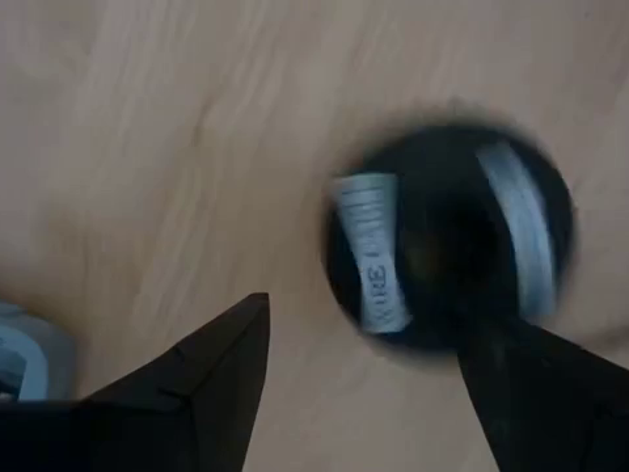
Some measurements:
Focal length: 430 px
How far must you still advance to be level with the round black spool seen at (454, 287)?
0.2 in.
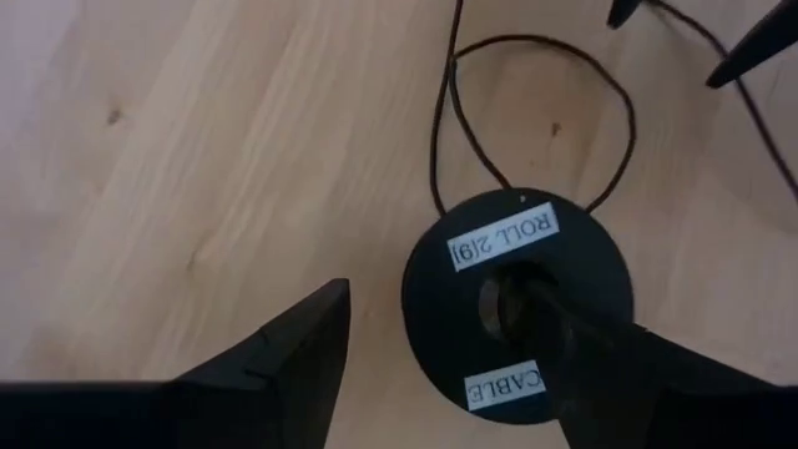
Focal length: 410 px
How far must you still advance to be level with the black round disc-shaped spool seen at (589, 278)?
0.3 in.
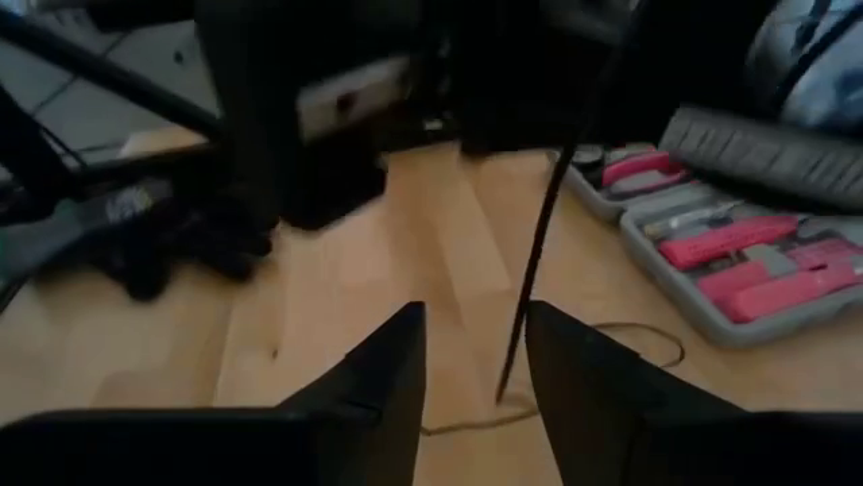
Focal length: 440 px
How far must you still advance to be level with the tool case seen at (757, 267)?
6.5 in.
